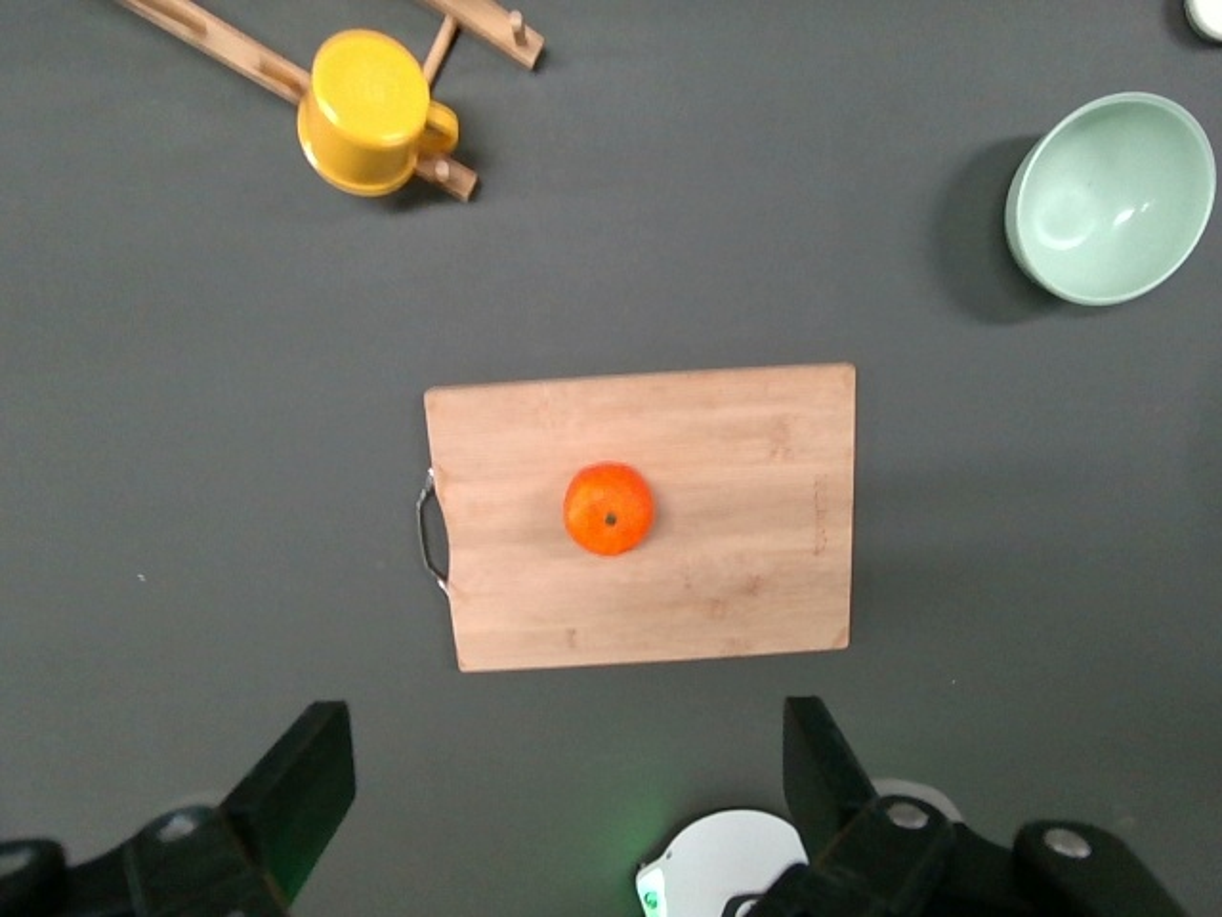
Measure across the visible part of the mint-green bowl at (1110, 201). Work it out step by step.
Physical size ≈ 12.7 cm
Edges: (1049, 135), (1179, 264)
Size in the image = √((1179 − 1049)² + (264 − 135)²) = 183 px
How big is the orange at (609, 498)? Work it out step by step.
Physical size ≈ 6.8 cm
Edges: (609, 463), (609, 554)
Size in the image = 554 − 463 = 91 px
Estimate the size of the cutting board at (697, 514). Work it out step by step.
Physical size ≈ 32.3 cm
Edges: (447, 529), (853, 506)
Size in the image = √((853 − 447)² + (529 − 506)²) = 407 px
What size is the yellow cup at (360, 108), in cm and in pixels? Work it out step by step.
Physical size ≈ 8.8 cm
Edges: (319, 50), (409, 176)
Size in the image = √((409 − 319)² + (176 − 50)²) = 155 px
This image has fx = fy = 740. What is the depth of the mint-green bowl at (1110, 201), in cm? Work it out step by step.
Distance = focal length × physical size / size in the image = 740 × 12.7 / 183 = 51.4 cm
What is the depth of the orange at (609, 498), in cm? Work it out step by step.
Distance = focal length × physical size / size in the image = 740 × 6.8 / 91 = 55.3 cm
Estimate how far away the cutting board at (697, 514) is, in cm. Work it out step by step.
Distance = focal length × physical size / size in the image = 740 × 32.3 / 407 = 58.7 cm
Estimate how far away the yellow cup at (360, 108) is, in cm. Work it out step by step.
Distance = focal length × physical size / size in the image = 740 × 8.8 / 155 = 42.0 cm
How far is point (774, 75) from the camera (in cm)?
52.1
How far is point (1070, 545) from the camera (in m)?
0.610
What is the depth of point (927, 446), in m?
0.587
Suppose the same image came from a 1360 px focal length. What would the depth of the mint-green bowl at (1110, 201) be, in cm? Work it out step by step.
Distance = focal length × physical size / size in the image = 1360 × 12.7 / 183 = 94.4 cm
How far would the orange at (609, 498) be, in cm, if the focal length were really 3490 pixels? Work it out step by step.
Distance = focal length × physical size / size in the image = 3490 × 6.8 / 91 = 260.8 cm
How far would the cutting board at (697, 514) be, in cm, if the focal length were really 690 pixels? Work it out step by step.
Distance = focal length × physical size / size in the image = 690 × 32.3 / 407 = 54.8 cm
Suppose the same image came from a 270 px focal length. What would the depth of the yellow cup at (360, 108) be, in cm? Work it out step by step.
Distance = focal length × physical size / size in the image = 270 × 8.8 / 155 = 15.3 cm
